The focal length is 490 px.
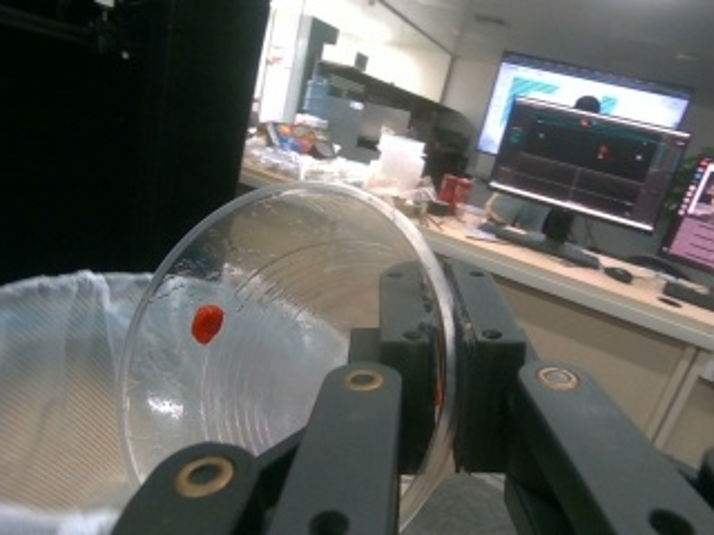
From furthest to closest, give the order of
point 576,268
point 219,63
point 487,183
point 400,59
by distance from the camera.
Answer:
1. point 400,59
2. point 487,183
3. point 576,268
4. point 219,63

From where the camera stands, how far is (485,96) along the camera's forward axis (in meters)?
4.036

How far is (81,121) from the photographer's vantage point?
3.443 ft

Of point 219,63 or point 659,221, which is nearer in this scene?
point 219,63

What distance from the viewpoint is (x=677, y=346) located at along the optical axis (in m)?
1.265

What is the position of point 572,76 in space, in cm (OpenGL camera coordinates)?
(166.3, 147.2, -363.2)

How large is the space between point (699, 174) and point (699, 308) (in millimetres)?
427

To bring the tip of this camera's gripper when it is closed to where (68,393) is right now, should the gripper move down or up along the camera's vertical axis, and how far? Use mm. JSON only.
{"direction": "down", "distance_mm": 80}

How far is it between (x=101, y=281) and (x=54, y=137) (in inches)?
33.65

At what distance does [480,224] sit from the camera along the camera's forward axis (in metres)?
1.718

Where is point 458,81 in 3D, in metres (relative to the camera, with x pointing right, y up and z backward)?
(0.878, 1.603, -4.119)

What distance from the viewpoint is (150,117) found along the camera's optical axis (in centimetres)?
106.7

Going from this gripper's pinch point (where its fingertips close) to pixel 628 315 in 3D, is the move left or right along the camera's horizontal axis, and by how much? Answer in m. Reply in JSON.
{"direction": "right", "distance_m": 0.732}

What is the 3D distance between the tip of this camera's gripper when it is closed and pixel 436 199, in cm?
167.7

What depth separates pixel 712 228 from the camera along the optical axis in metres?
1.438

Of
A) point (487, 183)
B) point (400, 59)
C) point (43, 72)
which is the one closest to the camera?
point (43, 72)

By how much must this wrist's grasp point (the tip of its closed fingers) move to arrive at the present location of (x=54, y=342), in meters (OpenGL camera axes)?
(-0.214, -0.043, -0.218)

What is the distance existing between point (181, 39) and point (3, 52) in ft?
1.039

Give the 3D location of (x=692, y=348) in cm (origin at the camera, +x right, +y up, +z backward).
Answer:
(90.4, -22.0, -124.6)

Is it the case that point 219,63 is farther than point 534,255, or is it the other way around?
point 534,255

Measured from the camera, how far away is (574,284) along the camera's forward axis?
1.342m

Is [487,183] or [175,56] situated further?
[487,183]

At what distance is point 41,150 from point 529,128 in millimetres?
1422

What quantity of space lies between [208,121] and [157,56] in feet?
0.635

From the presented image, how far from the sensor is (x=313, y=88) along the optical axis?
14.593 feet

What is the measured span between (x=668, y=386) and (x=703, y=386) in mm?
85

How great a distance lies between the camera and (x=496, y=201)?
5.969 ft
